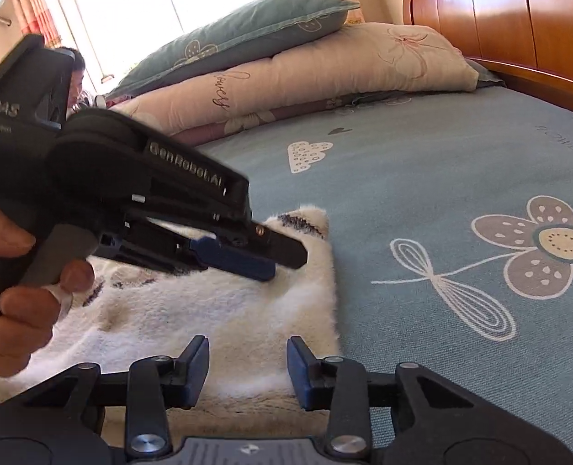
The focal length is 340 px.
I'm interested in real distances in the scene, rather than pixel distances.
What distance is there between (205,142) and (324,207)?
1.789ft

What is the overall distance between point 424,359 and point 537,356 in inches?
2.72

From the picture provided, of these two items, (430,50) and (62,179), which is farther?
(430,50)

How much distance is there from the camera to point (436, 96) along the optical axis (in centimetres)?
65.3

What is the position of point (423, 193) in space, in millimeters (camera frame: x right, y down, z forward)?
(136, -40, 319)

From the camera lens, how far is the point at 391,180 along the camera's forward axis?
0.356 meters

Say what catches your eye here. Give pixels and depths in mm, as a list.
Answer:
- sweater [242, 313]: 189 mm
- rolled quilt [306, 76]: 679 mm

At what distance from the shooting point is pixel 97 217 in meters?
0.136

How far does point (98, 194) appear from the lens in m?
0.129

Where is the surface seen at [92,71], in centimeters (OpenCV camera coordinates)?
(-139.6, -125.7, 206.1)

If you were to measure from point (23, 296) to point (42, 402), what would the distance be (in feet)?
0.216

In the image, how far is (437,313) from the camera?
0.192 m

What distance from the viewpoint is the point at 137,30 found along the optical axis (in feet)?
6.626

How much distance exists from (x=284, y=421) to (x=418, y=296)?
132mm

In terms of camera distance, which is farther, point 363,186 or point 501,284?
point 363,186

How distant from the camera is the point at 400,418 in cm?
7.3

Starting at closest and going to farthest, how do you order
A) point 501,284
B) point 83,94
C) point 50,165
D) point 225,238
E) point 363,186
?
point 50,165 → point 225,238 → point 501,284 → point 363,186 → point 83,94

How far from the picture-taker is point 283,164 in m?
0.478
